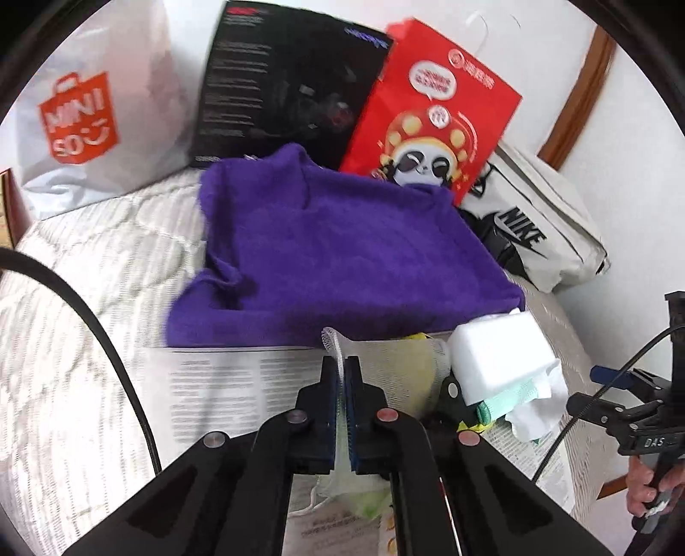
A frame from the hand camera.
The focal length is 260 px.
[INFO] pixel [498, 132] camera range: 30.6 cm
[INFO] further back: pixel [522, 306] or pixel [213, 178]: Pixel [522, 306]
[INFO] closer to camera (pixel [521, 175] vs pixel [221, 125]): Pixel [221, 125]
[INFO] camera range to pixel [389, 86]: 24.8 cm
